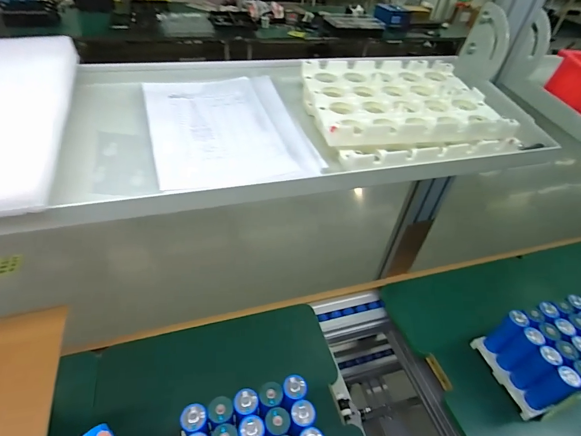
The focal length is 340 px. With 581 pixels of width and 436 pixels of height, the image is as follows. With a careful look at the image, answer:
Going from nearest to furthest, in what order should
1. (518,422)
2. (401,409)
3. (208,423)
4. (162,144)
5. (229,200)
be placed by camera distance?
(229,200) < (162,144) < (208,423) < (518,422) < (401,409)

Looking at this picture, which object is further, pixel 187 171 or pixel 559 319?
pixel 559 319

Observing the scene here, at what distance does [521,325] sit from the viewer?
71.6 cm

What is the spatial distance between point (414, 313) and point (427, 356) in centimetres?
10.8

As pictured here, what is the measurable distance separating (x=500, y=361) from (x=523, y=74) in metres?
0.618

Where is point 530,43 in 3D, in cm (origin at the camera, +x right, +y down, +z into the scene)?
(39.7, -28.8, 56.2)

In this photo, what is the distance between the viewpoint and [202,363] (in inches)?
34.69

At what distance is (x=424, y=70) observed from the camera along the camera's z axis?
1.691ft

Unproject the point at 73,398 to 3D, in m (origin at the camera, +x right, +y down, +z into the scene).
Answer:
(-0.463, 0.384, 0.724)

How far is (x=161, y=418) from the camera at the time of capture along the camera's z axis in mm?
806

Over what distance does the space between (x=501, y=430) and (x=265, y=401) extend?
51.9 centimetres

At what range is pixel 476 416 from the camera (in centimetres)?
72.3

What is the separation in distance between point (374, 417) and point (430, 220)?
2.496 ft

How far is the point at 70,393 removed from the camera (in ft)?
2.372

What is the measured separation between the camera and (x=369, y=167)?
14.84 inches

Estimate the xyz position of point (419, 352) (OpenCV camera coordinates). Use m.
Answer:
(0.333, 0.346, 0.877)

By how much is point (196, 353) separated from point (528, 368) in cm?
76.6

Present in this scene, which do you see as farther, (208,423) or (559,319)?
(559,319)

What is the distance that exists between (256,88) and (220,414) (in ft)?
1.670

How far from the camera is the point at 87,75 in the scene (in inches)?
17.01

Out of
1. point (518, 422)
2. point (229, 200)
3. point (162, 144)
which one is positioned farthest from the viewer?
point (518, 422)

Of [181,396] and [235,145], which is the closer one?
[235,145]

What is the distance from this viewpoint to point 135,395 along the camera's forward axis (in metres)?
0.797
